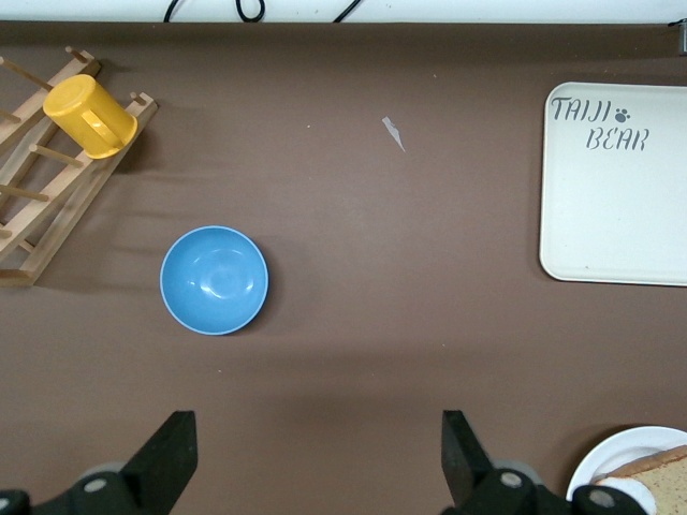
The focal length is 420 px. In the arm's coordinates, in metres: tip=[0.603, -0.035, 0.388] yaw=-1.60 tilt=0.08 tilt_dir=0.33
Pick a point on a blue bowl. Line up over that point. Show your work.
Blue bowl: pixel (213, 274)
Spot straight below the gripper: (348, 305)
Gap right in the picture ≈ -0.177 m
Gap up in the picture ≈ 0.047 m
Picture right, in the arm's axes = (cos(yaw), sin(yaw)) = (cos(-1.60), sin(-1.60)) = (-0.029, -1.000)
Picture up, in the arm's axes = (-sin(yaw), cos(yaw)) = (1.000, -0.029)
Move = gap right · picture right + gap up · picture up = -0.177 · (-0.029, -1.000) + 0.047 · (1.000, -0.029) = (0.052, 0.176) m
Target = tip + move = (0.603, -0.035) + (0.052, 0.176) = (0.655, 0.141) m
Length of the move = √(0.052² + 0.176²) = 0.184 m
Already lined up (within 0.02 m)? 0.184 ≥ 0.02, so no
